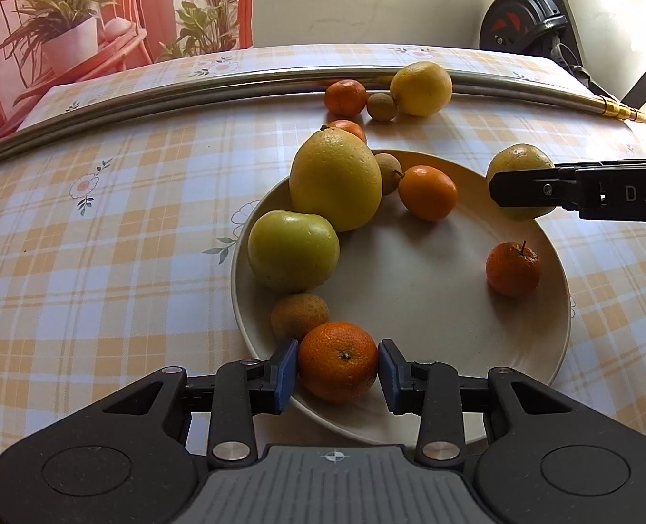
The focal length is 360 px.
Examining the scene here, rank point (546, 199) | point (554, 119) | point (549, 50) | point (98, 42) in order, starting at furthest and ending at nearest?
point (549, 50), point (98, 42), point (554, 119), point (546, 199)

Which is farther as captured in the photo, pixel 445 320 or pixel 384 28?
pixel 384 28

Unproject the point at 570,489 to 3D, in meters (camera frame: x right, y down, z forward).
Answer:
(0.042, 0.040, 0.041)

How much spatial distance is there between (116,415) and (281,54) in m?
0.465

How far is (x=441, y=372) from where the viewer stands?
0.094m

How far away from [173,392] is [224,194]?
0.197 metres

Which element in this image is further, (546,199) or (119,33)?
(119,33)

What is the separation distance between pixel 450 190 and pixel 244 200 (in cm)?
14.3

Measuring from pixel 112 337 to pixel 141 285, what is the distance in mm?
39

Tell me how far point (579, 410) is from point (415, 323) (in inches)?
5.24

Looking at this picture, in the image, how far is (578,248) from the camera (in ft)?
0.767

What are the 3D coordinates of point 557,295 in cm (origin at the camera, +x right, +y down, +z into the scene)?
(14.1, 2.0, 18.1)

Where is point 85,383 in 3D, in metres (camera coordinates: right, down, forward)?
(-0.143, 0.072, 0.169)

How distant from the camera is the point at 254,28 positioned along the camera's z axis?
1.154 metres

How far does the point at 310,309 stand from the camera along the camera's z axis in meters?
0.170

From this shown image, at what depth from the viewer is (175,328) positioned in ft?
0.635

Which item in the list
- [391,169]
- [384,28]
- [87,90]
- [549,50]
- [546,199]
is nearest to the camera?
[546,199]

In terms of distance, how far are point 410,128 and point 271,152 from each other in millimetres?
132

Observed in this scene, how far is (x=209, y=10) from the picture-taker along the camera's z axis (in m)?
0.814

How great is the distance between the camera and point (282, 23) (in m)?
1.161

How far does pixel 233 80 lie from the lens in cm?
31.5

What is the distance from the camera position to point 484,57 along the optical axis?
1.490 ft

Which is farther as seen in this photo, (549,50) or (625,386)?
(549,50)
